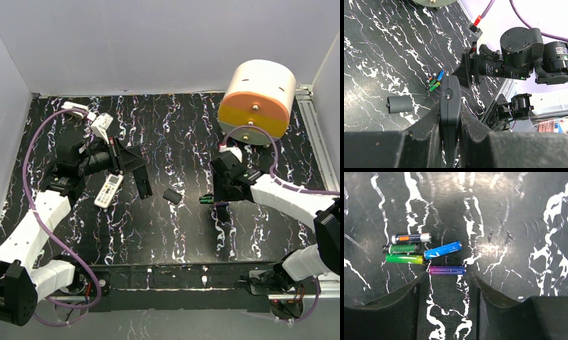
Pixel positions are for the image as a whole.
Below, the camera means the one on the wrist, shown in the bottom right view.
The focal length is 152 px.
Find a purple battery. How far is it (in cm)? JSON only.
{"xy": [447, 270], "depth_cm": 18.0}
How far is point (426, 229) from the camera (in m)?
0.171
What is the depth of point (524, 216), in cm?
16.6
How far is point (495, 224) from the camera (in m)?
0.169
